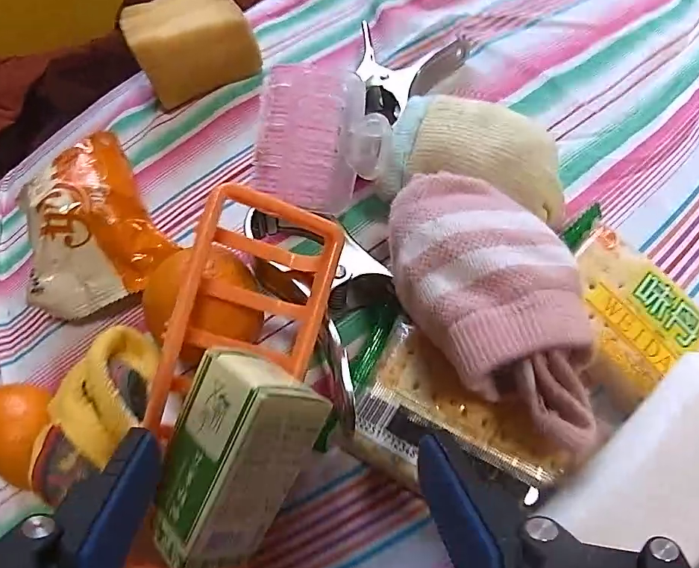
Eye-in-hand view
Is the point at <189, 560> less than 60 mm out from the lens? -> nope
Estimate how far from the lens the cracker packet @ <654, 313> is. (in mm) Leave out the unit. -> 139
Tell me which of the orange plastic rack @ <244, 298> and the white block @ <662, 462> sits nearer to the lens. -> white block
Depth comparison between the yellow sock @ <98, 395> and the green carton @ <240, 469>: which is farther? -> yellow sock
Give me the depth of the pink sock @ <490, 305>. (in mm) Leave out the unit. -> 123
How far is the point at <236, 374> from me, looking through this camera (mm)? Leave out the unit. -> 120
